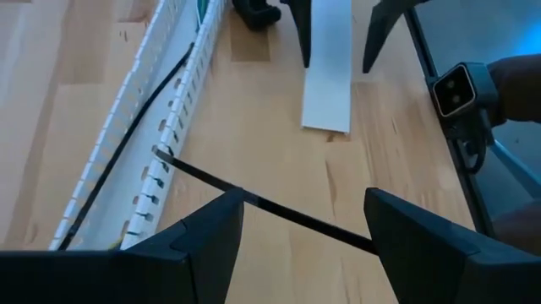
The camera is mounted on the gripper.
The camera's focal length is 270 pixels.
<question>Find the distance between point (69, 38) and the camera.</question>
<answer>approximately 29.1cm</answer>
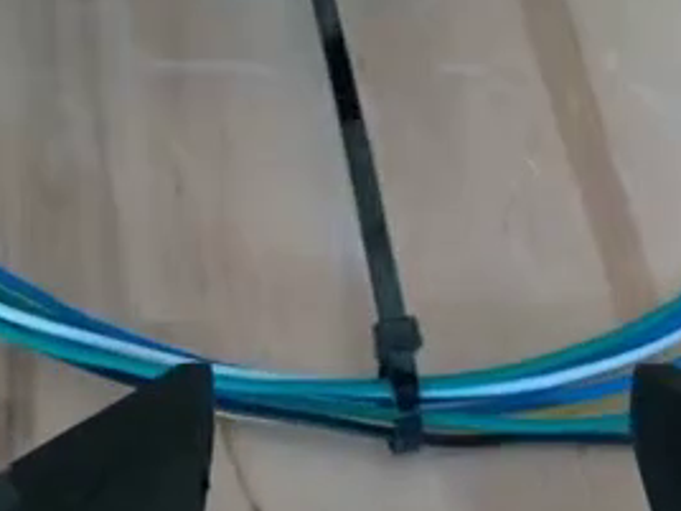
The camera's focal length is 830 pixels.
<question>Find the distance between point (369, 324) and the camera.</question>
<answer>approximately 16.0cm</answer>
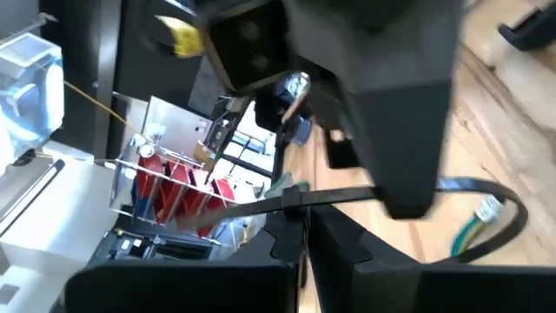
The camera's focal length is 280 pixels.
<question>Find the distance between point (27, 208) and the camera.</question>
<answer>approximately 342.5cm</answer>
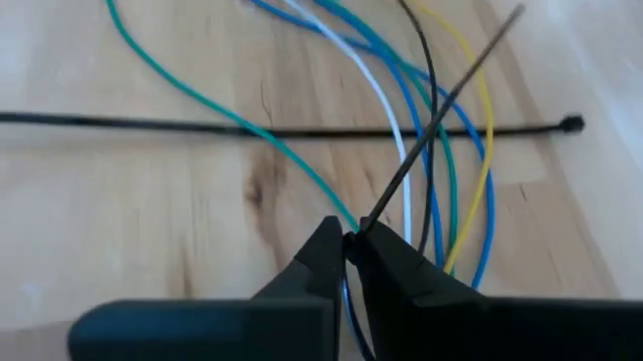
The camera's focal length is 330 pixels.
<question>Find the distance between the ziptie @ (455, 94) and the camera.</question>
<answer>approximately 14.9cm</answer>
